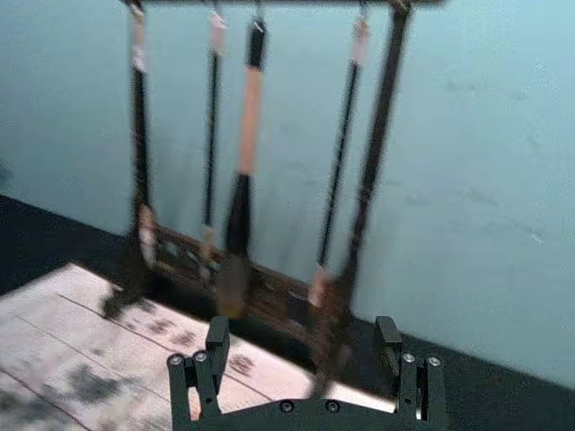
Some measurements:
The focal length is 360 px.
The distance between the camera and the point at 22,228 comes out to 57.5 cm.
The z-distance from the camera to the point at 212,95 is 29.6 cm.
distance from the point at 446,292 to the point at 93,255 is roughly 48.1 cm
